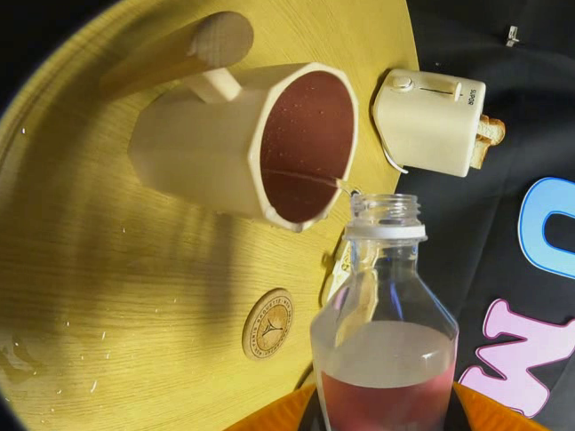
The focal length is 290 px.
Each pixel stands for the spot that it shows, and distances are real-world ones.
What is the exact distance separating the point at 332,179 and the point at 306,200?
22 millimetres

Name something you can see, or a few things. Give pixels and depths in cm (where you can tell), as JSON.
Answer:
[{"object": "round wooden coaster", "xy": [268, 323], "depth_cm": 29.4}, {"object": "small cream toy toaster", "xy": [430, 122], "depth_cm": 36.4}, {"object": "yellow wooden worktop", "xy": [107, 291]}, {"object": "handle", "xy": [223, 40]}, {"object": "clear plastic bottle", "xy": [384, 351]}]

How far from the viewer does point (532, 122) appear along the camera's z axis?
581mm

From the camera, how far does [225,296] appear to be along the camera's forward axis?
0.252 m

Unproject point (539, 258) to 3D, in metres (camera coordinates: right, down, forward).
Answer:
(0.583, 0.094, 0.492)

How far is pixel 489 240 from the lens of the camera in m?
0.567

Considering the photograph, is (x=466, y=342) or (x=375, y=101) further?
(x=466, y=342)

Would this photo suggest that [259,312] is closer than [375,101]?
Yes

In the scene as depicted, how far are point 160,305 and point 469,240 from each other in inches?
25.95

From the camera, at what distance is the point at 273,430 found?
0.279 feet

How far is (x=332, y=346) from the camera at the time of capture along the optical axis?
9.5 centimetres

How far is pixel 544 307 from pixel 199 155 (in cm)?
75.6

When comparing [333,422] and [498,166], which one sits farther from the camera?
[498,166]

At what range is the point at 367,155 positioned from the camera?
0.501 metres

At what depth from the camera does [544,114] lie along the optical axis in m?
0.566

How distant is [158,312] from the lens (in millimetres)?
191

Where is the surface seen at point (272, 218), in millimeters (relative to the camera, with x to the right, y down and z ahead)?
(-5, 1, 97)

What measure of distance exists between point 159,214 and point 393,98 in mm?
360
